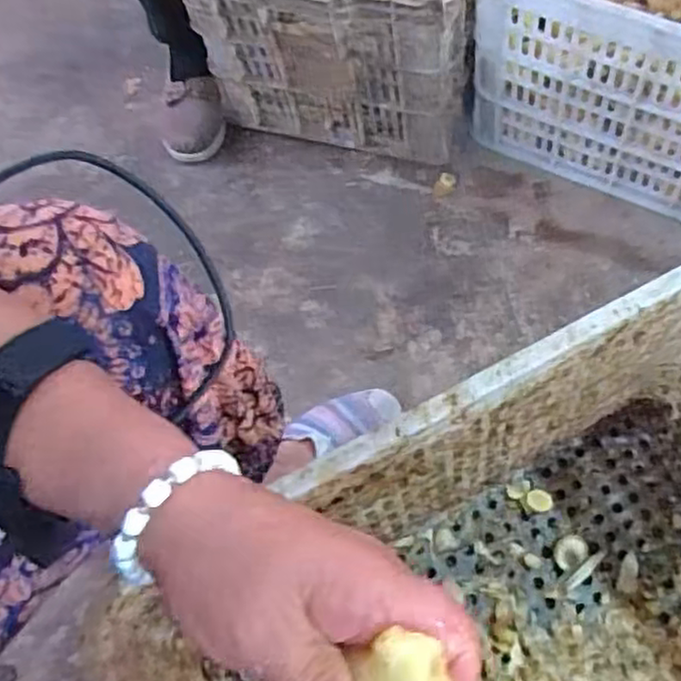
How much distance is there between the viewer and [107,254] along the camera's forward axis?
37.4cm

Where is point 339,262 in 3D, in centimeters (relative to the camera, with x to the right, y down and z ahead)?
(0.2, -10.1, 87.3)

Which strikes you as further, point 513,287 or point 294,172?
point 294,172

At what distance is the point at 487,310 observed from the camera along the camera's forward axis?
0.817 m

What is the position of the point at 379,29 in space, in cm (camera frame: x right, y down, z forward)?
(4.3, -34.1, 72.6)

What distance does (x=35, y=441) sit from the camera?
10.98 inches

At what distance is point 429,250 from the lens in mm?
857

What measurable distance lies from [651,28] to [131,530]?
641 mm

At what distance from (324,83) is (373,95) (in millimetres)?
63

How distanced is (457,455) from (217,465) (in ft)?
1.057

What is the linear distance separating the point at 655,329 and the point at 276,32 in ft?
1.766

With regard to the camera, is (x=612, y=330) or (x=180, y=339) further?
(x=612, y=330)

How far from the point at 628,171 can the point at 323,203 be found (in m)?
0.396

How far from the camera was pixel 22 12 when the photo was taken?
3.737ft

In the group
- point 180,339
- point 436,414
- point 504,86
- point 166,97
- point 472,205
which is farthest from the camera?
point 166,97

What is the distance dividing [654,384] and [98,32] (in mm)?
959

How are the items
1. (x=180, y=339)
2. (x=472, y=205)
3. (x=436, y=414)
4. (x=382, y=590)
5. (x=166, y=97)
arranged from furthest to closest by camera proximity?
(x=166, y=97) → (x=472, y=205) → (x=436, y=414) → (x=180, y=339) → (x=382, y=590)

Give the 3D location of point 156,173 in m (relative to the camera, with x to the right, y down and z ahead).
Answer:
(-0.243, -0.228, 0.954)

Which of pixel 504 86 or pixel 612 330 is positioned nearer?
pixel 612 330

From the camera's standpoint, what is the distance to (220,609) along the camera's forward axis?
0.798 feet

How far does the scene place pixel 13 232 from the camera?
0.359 meters

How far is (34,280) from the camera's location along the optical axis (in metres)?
0.353

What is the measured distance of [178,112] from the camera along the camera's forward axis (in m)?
0.966
